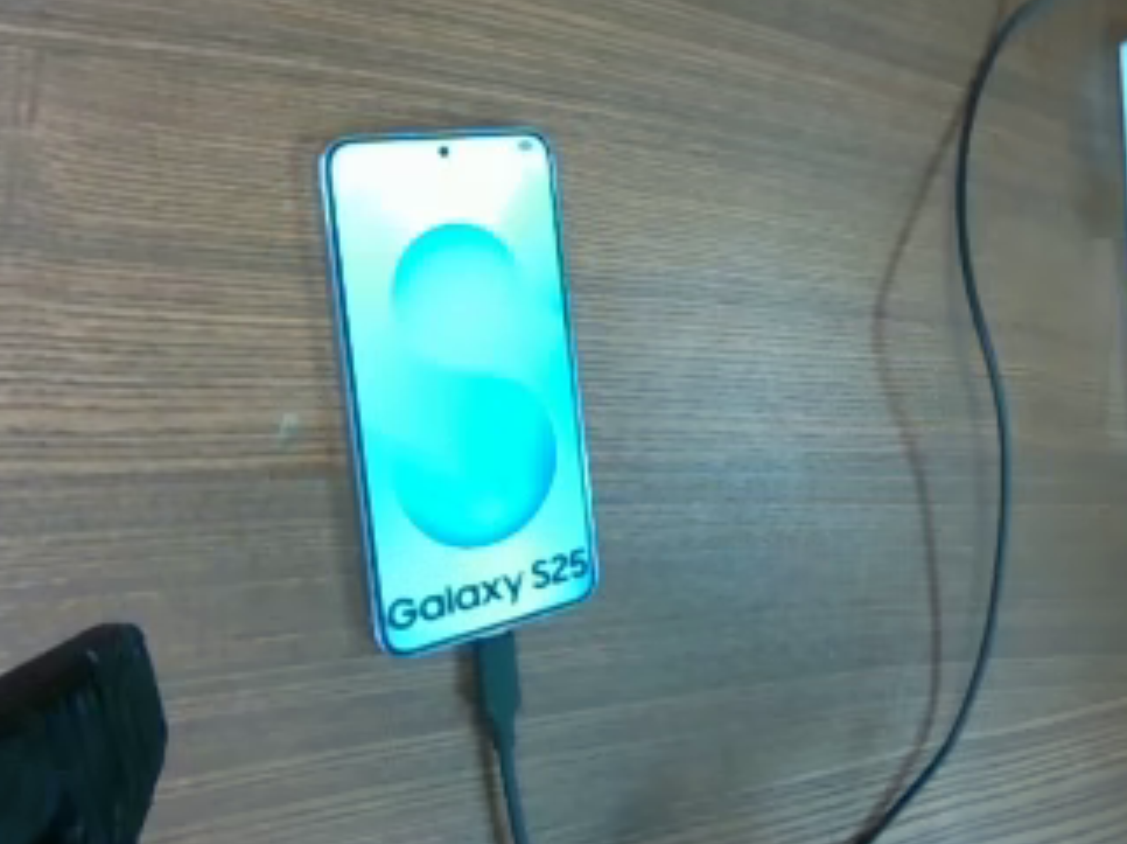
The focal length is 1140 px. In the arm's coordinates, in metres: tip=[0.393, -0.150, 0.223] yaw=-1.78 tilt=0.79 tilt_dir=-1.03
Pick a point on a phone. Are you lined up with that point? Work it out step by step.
Phone: pixel (442, 204)
Going straight down, the gripper lands at: (151, 444)
Gap right in the image ≈ 0.074 m
Gap up in the image ≈ 0.067 m
Image right, in the arm's axes = (cos(yaw), sin(yaw)) = (cos(-1.78), sin(-1.78)) = (-0.208, -0.978)
Image up, in the arm's axes = (-sin(yaw), cos(yaw)) = (0.978, -0.208)
Move = gap right · image right + gap up · image up = 0.074 · (-0.208, -0.978) + 0.067 · (0.978, -0.208) = (0.050, -0.086) m
New position = tip + move = (0.393, -0.150) + (0.050, -0.086) = (0.443, -0.236) m
Length of the move = √(0.050² + (-0.086)²) = 0.099 m
Lined up (within 0.02 m)? 0.099 ≥ 0.02, so no
